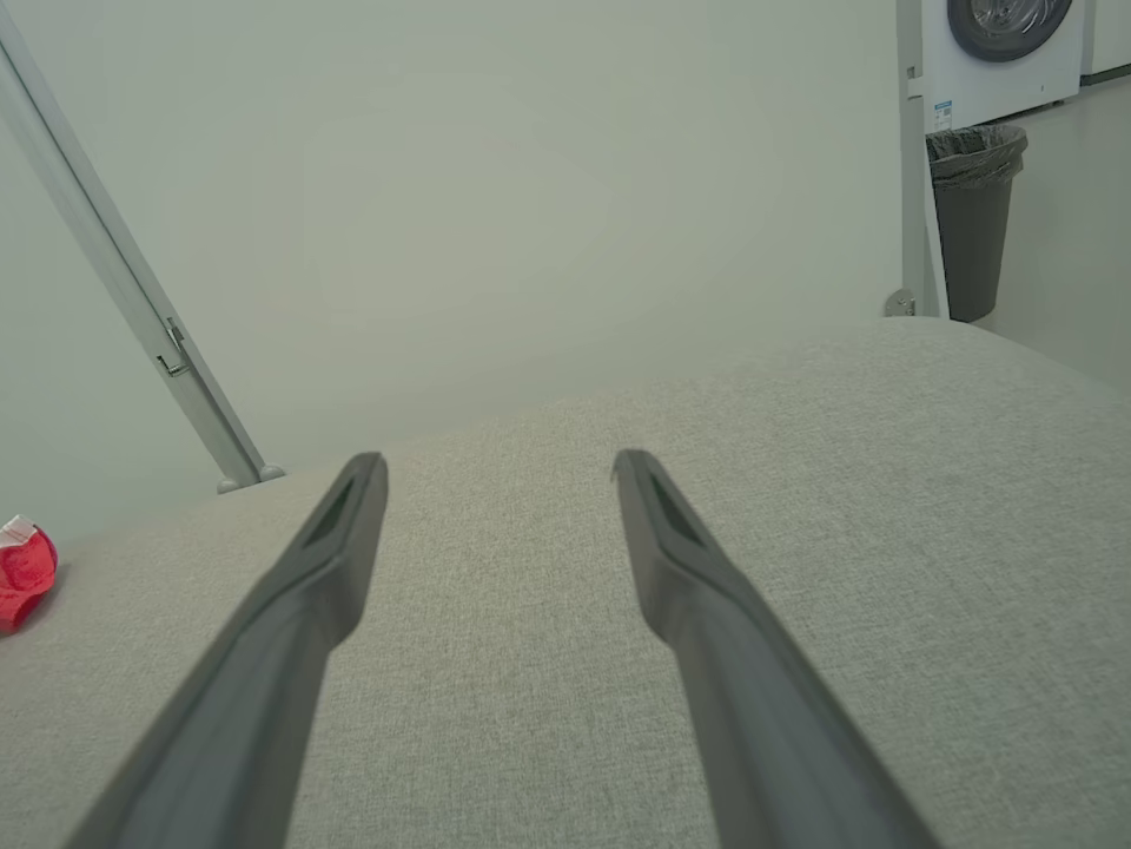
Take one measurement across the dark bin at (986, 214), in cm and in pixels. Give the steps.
Actual size ≈ 27.6 cm
Endpoints: (974, 128), (997, 290)
Size in the image = √((997 − 974)² + (290 − 128)²) = 164 px
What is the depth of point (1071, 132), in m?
1.686
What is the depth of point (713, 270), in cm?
70.0
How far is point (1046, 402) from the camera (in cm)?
29.3
